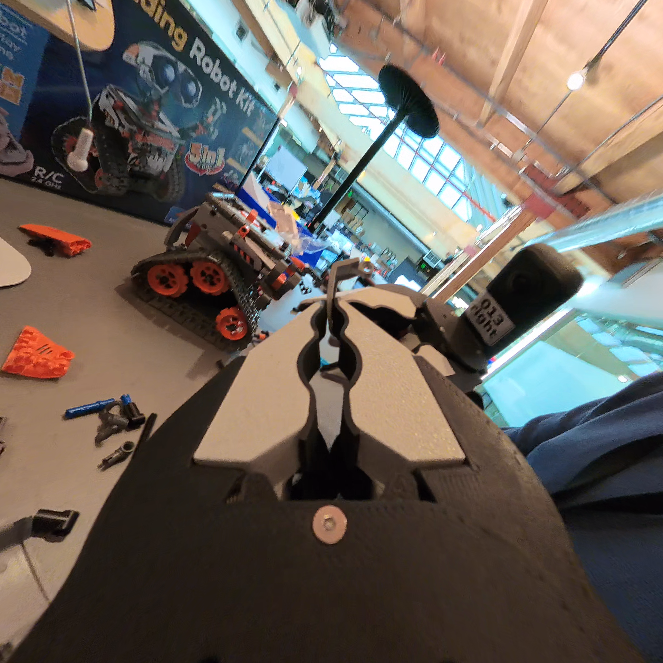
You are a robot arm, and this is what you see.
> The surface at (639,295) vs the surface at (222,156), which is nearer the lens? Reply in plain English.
Of the surface at (639,295) and the surface at (222,156), the one in front from the camera's view is the surface at (222,156).
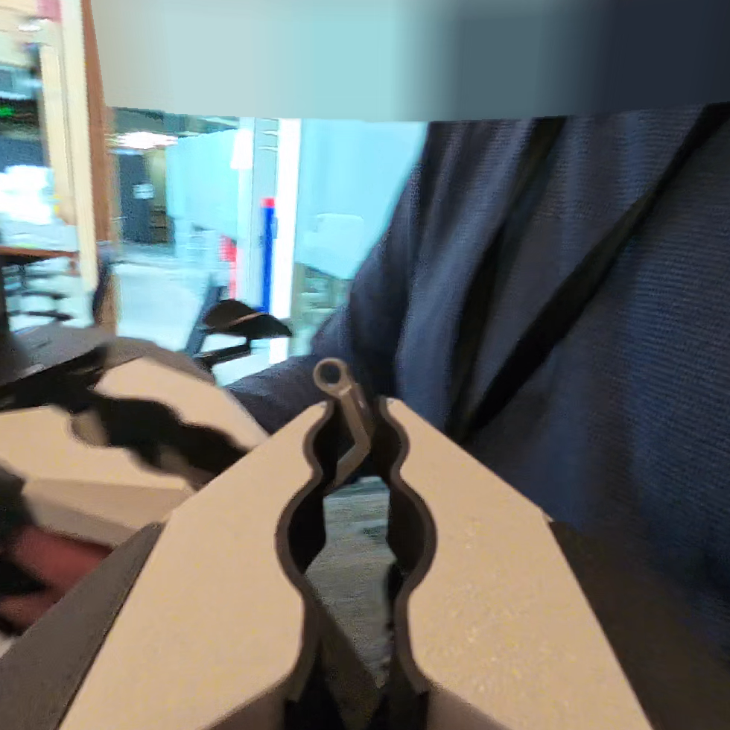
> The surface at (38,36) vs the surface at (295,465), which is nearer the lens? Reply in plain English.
Of the surface at (38,36) and the surface at (295,465), the one in front from the camera's view is the surface at (295,465).
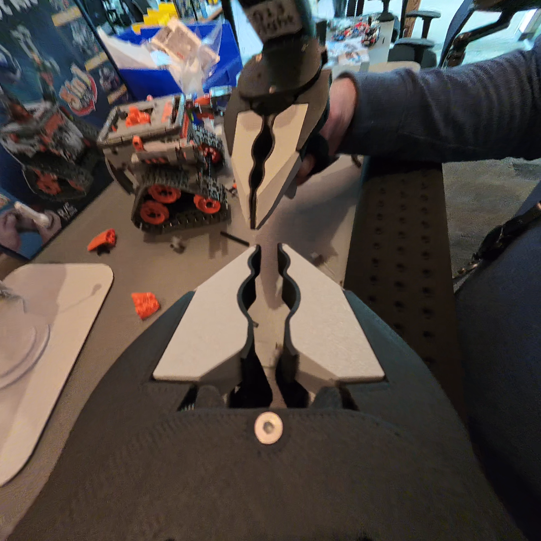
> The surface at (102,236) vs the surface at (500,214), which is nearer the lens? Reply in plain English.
Of the surface at (102,236) and the surface at (500,214), the one in front from the camera's view is the surface at (102,236).
